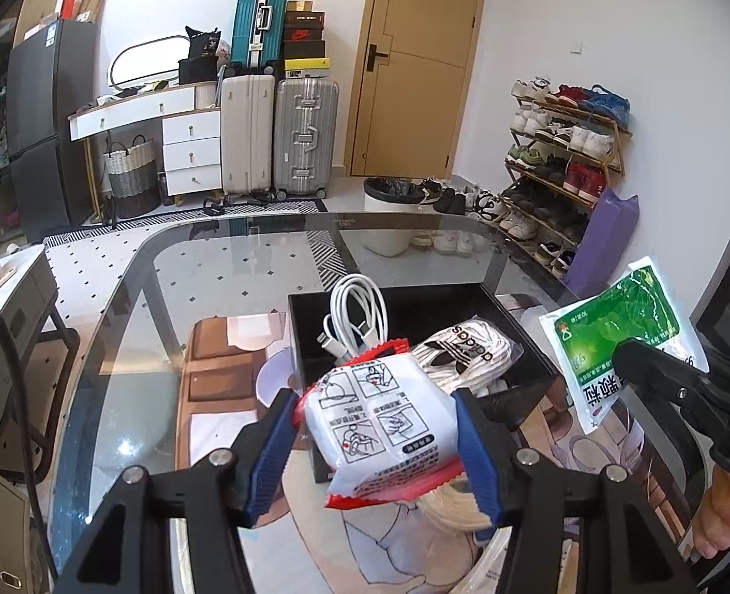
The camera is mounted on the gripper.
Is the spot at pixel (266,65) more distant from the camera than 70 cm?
Yep.

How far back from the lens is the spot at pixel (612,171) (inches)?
About 43.7 in.

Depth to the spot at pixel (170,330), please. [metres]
About 0.287 m.

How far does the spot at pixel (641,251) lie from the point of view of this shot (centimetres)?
About 108.6 cm.

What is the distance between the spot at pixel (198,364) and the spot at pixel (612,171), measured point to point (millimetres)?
About 1739 mm.

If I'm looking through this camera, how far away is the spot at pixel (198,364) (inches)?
About 10.0 in.

